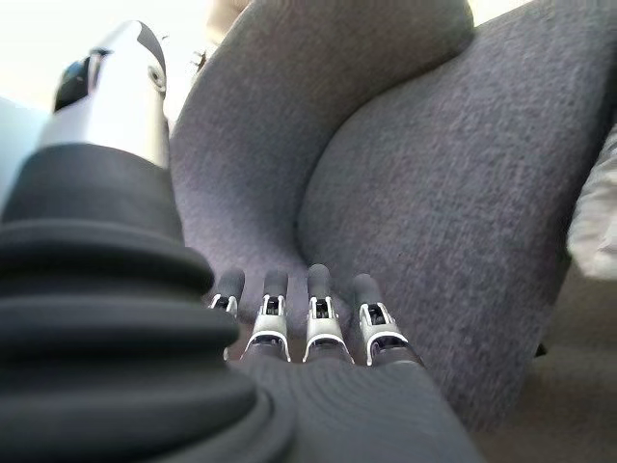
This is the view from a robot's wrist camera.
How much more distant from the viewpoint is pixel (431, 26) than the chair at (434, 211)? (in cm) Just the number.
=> 6.8
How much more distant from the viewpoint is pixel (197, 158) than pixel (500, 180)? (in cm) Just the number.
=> 35.3
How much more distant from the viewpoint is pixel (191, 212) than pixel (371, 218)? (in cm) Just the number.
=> 12.9
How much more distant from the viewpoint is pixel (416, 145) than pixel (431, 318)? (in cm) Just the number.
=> 10.2
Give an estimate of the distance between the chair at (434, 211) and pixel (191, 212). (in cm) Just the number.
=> 44.6
